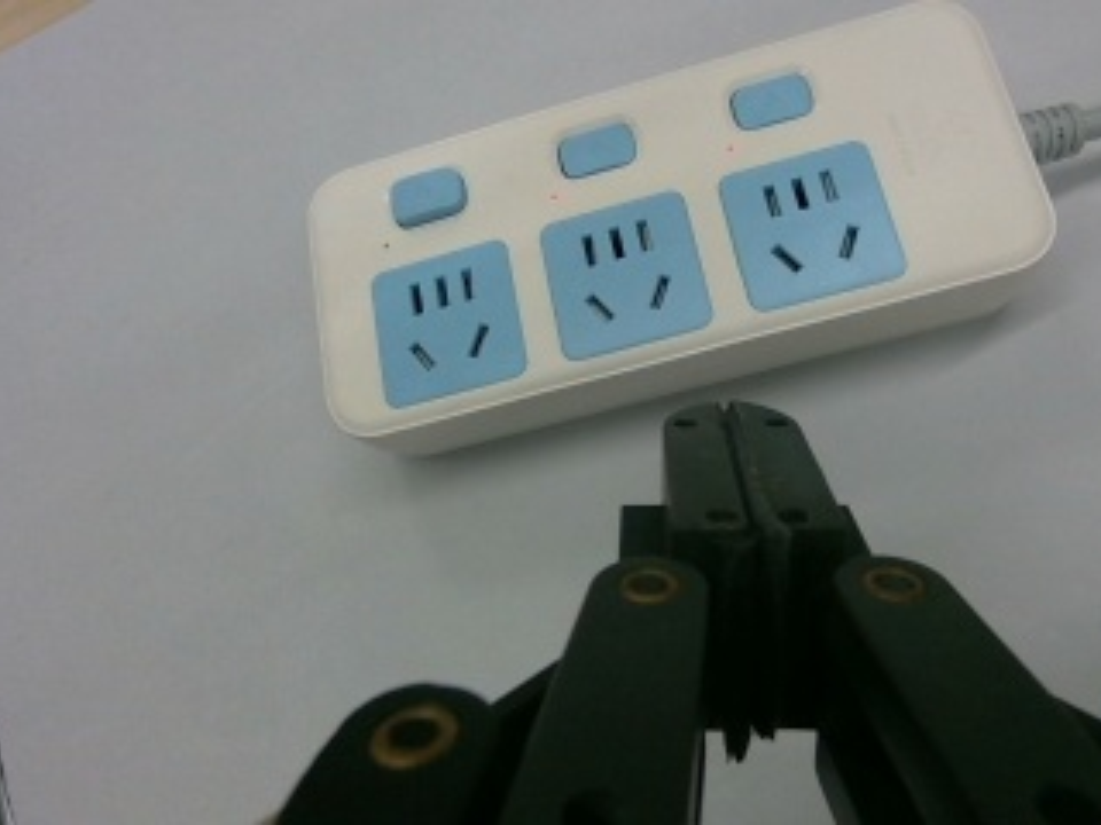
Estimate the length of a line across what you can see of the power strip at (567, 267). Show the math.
Actual size ≈ 16.3 cm
Endpoints: (321, 338), (1019, 138)
Size in pixels = √((1019 − 321)² + (338 − 138)²) = 726 px
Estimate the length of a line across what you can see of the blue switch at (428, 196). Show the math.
Actual size ≈ 1.7 cm
Endpoints: (394, 208), (462, 185)
Size in pixels = √((462 − 394)² + (208 − 185)²) = 72 px
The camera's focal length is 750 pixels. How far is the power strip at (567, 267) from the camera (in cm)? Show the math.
Depth = focal length × actual size ÷ size in pixels = 750 × 16.3 ÷ 726 = 16.8 cm
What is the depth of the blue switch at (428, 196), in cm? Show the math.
Depth = focal length × actual size ÷ size in pixels = 750 × 1.7 ÷ 72 = 17.7 cm
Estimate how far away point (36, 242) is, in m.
0.232
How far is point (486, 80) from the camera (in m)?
0.221
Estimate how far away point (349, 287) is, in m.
0.176
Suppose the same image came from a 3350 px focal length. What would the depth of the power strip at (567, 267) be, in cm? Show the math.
Depth = focal length × actual size ÷ size in pixels = 3350 × 16.3 ÷ 726 = 75.2 cm
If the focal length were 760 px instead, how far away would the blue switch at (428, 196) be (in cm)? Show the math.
Depth = focal length × actual size ÷ size in pixels = 760 × 1.7 ÷ 72 = 17.9 cm
